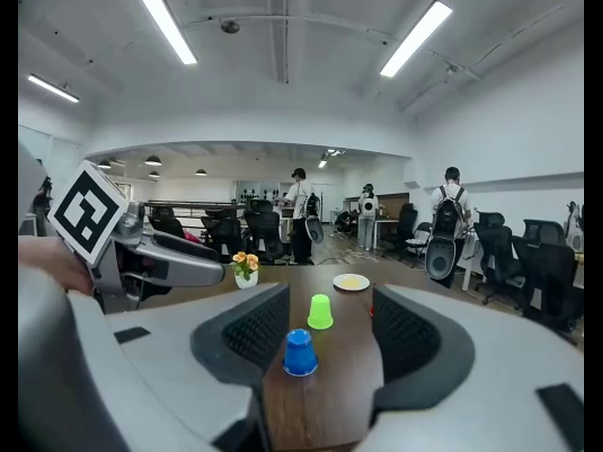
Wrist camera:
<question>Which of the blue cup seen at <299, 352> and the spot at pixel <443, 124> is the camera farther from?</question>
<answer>The spot at pixel <443, 124>.</answer>
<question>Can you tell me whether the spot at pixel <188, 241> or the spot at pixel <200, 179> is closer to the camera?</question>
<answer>The spot at pixel <188, 241>.</answer>
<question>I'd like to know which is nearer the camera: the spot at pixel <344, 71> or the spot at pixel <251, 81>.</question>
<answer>The spot at pixel <344, 71>.</answer>
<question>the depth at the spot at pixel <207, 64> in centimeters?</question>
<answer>208 cm.</answer>
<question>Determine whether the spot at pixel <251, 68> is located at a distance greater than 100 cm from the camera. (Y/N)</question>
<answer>Y.</answer>
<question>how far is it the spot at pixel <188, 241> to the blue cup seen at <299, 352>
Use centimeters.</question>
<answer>28 cm.</answer>
